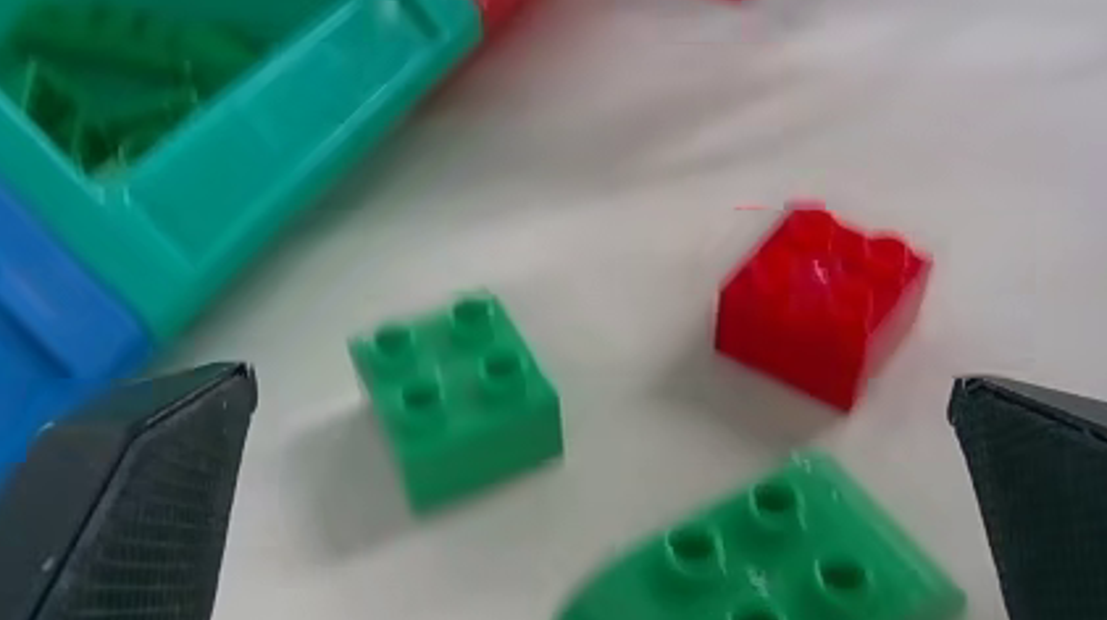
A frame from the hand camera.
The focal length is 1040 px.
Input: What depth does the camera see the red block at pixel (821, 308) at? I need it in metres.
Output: roughly 0.194 m
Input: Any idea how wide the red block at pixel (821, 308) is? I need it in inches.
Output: roughly 1.3 in
